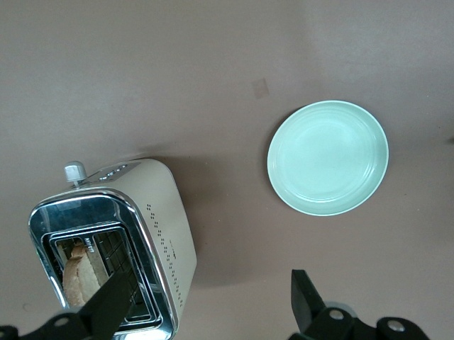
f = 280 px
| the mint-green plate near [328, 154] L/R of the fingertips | right |
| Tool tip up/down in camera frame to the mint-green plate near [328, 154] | up |
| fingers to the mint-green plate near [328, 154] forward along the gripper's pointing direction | 316 millimeters |
